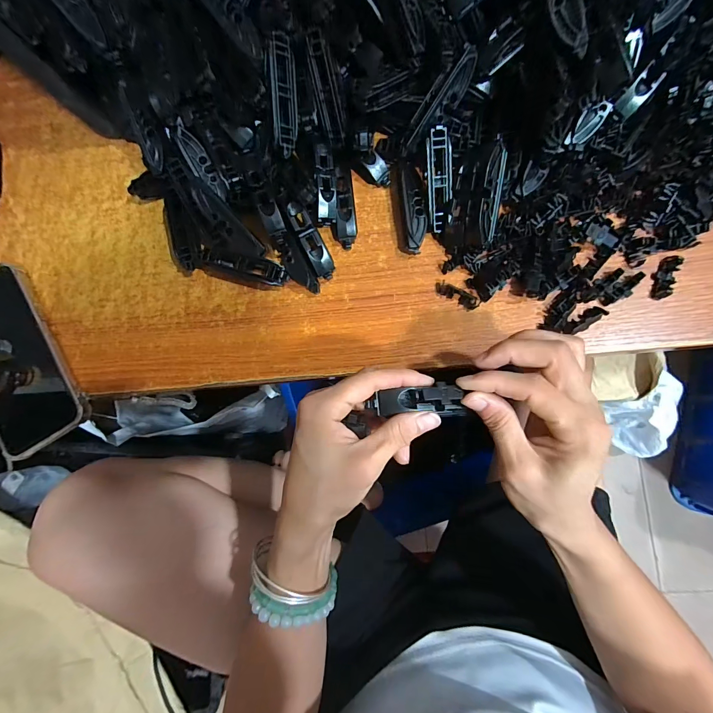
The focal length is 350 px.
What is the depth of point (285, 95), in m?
0.25
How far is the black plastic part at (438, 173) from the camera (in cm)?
27.6
